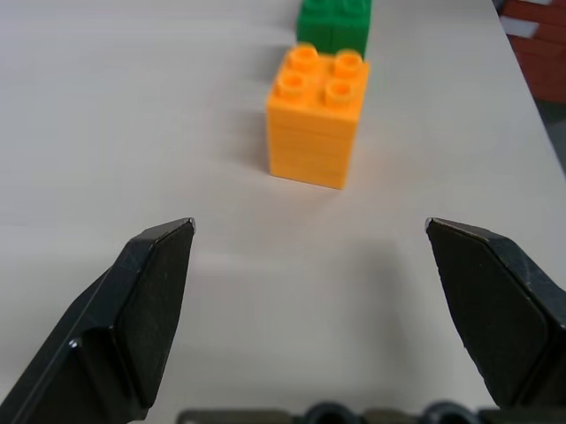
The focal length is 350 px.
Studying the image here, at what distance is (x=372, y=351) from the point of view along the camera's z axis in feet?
0.328

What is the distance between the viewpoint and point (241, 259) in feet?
0.389

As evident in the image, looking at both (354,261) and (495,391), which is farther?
(354,261)

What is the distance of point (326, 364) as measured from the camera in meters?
0.100

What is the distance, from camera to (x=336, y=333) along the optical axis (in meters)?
0.104

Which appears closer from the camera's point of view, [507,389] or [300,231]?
[507,389]

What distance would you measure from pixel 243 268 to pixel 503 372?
0.247ft

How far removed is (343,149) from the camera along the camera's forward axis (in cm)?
12.0

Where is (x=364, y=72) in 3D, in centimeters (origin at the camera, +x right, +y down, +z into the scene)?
(2.9, -4.9, 12.1)

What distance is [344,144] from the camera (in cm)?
11.8

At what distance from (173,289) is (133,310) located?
0.063 ft

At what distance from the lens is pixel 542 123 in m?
0.158

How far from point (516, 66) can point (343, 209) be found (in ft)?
0.441

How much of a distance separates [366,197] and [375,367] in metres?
0.061

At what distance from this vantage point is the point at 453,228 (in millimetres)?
89

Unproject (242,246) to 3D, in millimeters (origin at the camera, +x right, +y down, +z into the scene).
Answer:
(-14, 11, 122)

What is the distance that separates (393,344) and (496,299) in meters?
0.037

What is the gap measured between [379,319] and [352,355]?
1.4cm

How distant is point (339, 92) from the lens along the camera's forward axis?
11.6cm

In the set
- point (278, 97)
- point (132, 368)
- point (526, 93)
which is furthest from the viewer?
point (526, 93)

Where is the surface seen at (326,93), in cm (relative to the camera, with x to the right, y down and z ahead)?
(1.4, -3.8, 11.0)

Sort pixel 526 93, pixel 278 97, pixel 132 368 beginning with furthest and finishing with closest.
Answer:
pixel 526 93, pixel 278 97, pixel 132 368

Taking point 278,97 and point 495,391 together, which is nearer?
point 495,391
